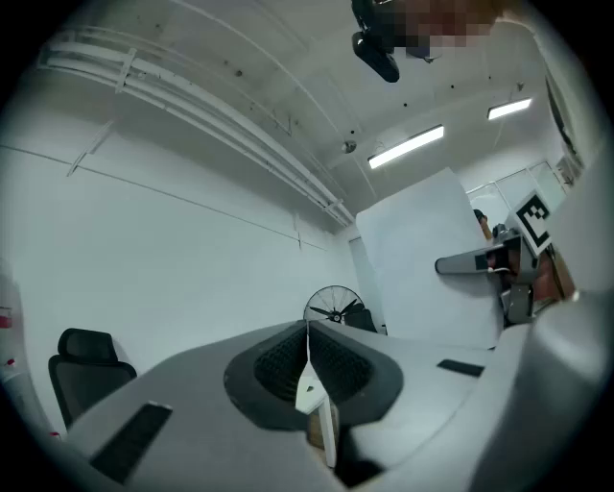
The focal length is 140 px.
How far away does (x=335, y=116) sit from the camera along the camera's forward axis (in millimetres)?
1929

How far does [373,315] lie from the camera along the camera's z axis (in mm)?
2583

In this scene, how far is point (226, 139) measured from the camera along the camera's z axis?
3.563 feet

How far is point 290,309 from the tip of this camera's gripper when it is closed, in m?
1.58

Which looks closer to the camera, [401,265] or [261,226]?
[401,265]

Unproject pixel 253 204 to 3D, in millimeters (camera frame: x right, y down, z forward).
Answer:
(-640, -515, 1654)

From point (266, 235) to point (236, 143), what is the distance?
1033 mm

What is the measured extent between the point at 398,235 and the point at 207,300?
3.978 ft

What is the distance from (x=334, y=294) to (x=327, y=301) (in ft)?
0.40

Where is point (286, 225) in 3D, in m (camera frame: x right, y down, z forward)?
(-0.289, -0.304, 2.026)

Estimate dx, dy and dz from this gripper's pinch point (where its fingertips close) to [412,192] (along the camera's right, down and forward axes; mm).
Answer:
(182, -151, 110)

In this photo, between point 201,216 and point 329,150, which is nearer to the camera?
point 201,216

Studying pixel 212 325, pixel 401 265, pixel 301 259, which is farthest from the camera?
pixel 301 259

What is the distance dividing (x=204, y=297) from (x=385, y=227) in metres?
1.20

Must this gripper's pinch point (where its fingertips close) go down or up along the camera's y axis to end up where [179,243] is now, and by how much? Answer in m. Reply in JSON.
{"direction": "up", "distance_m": 0.077}

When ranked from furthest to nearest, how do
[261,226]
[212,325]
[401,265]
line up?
1. [261,226]
2. [212,325]
3. [401,265]

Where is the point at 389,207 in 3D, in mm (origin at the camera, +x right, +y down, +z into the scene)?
(155, -75, 246)

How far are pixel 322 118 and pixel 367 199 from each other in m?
1.85

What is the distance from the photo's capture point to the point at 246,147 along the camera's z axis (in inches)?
49.46

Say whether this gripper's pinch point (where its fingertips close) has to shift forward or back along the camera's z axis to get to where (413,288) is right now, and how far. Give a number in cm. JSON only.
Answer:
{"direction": "forward", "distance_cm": 9.7}

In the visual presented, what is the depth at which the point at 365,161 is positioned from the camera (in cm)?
260.9

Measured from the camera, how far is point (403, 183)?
2.54m

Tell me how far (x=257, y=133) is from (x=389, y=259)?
1.56 metres

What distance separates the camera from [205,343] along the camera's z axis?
78.7 centimetres

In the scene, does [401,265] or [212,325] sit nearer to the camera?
[401,265]

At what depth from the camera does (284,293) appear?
1.56m

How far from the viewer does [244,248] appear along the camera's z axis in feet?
4.43
